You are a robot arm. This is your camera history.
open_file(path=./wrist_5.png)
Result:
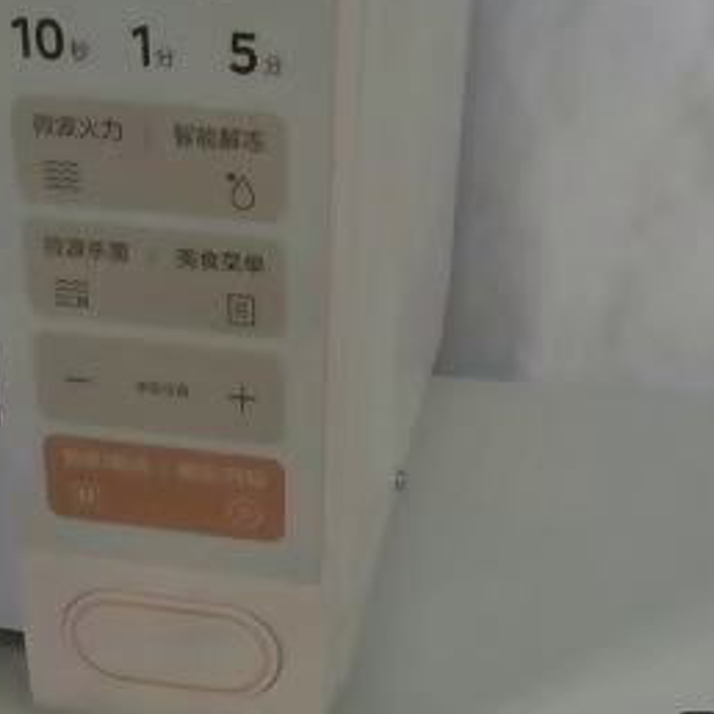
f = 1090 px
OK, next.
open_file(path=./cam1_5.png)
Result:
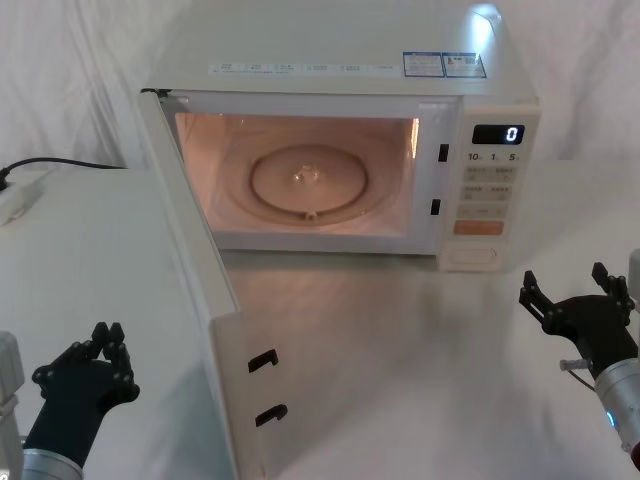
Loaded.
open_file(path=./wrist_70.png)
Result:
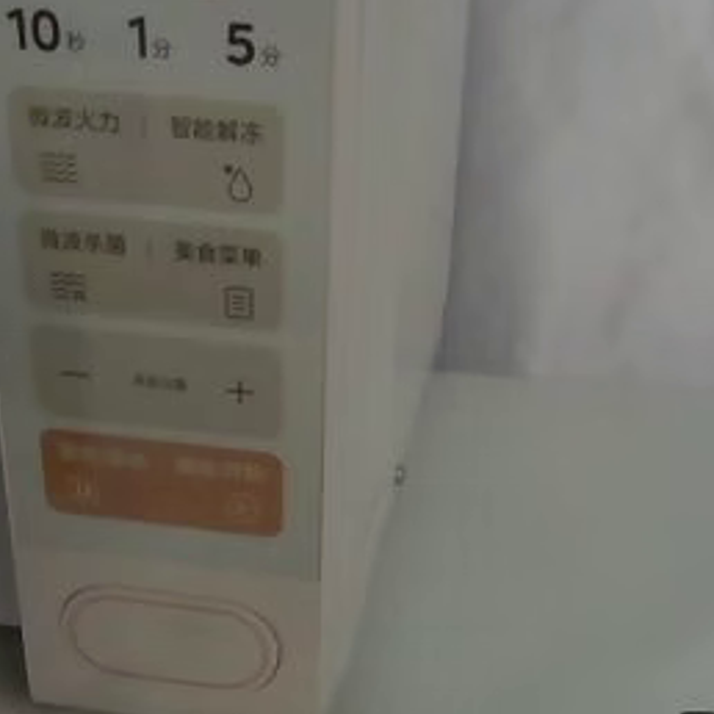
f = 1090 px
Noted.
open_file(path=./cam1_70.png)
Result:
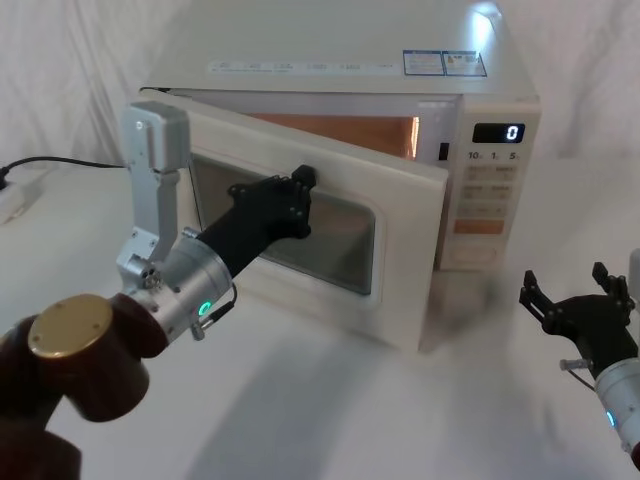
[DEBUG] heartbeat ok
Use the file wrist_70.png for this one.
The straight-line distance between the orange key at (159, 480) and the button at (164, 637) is 4.7 centimetres.
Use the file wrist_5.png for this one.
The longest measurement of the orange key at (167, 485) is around 5.9 centimetres.
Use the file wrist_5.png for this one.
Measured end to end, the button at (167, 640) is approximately 5.8 centimetres.
